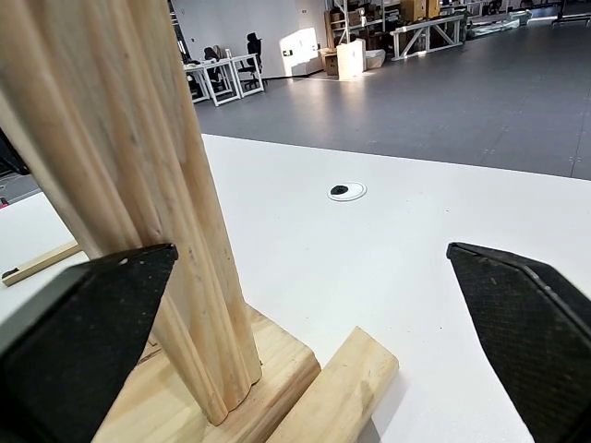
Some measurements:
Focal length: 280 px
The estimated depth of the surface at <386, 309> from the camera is 23.8 centimetres.
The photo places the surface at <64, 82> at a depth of 7.4 centimetres.
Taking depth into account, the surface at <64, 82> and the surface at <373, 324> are 22.6 centimetres apart.
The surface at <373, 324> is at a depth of 22.9 centimetres.
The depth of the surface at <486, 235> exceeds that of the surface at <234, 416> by 12.5 centimetres.
